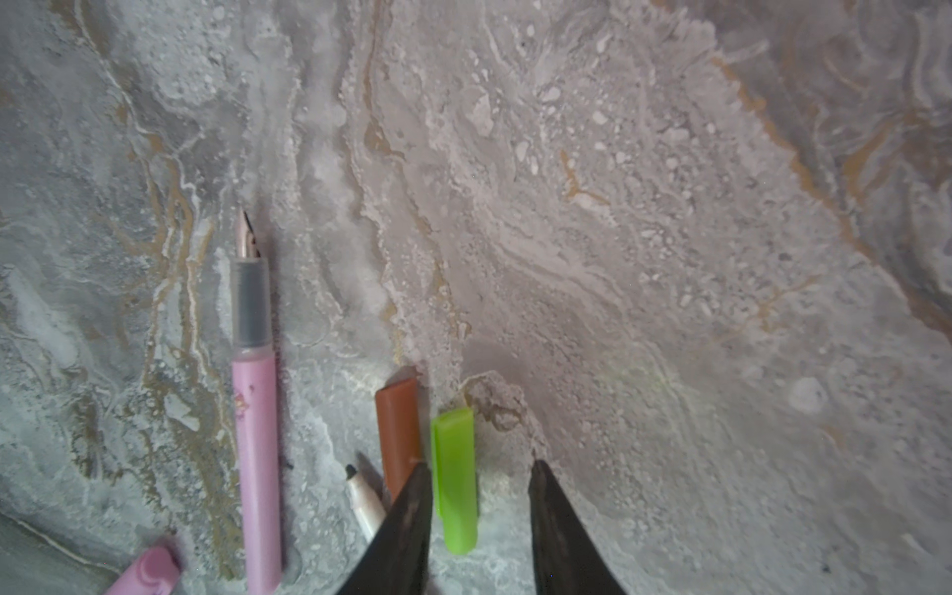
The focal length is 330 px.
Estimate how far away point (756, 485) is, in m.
0.10
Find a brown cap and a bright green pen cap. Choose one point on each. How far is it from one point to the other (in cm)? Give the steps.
Brown cap: at (398, 422), depth ≈ 10.4 cm
Bright green pen cap: at (451, 428), depth ≈ 10.2 cm
Offset across the image ≈ 1.7 cm
Depth offset = 10.4 - 10.2 = 0.2 cm
Distance = sqrt(offset across the image^2 + depth offset^2) = sqrt(1.7^2 + 0.2^2) = 1.7 cm
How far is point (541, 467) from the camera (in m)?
0.09
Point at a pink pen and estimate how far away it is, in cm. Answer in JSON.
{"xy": [253, 364], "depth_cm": 10.6}
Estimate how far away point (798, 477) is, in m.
0.10
